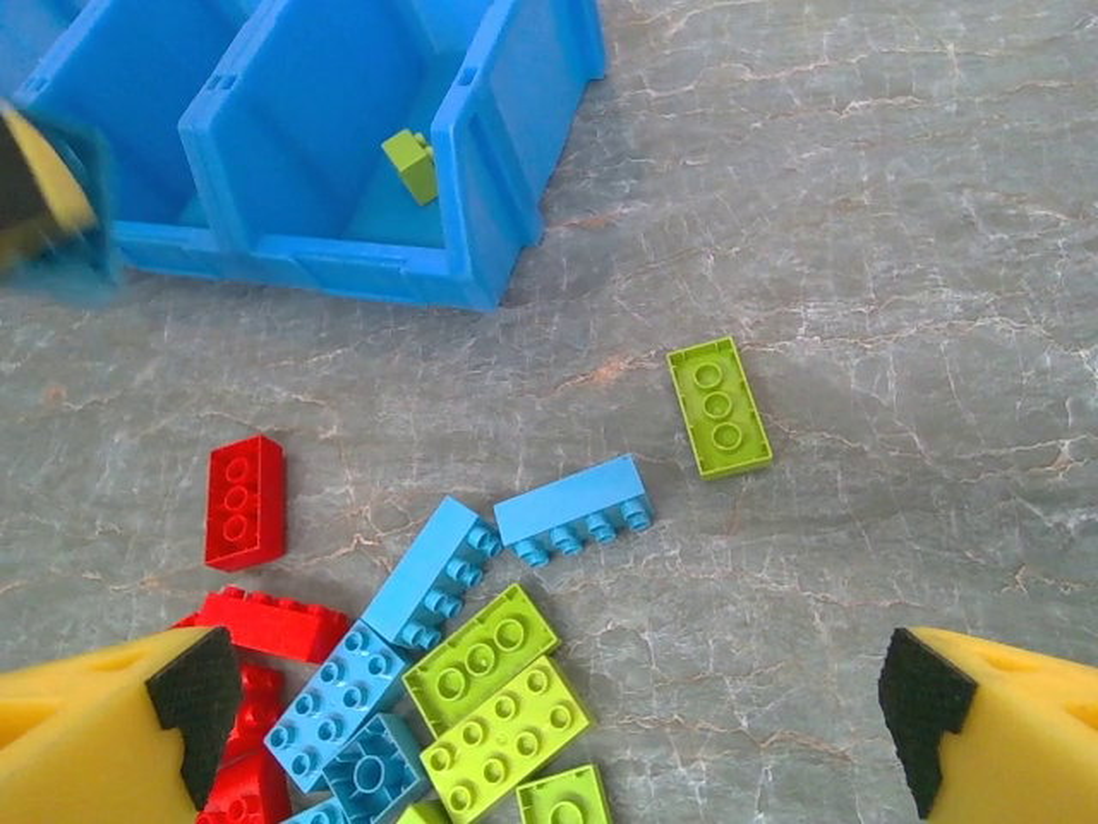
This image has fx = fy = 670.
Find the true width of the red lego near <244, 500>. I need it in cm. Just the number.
3.9
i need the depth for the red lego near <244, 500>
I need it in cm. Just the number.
33.9
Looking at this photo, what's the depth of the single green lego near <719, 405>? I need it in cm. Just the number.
30.9
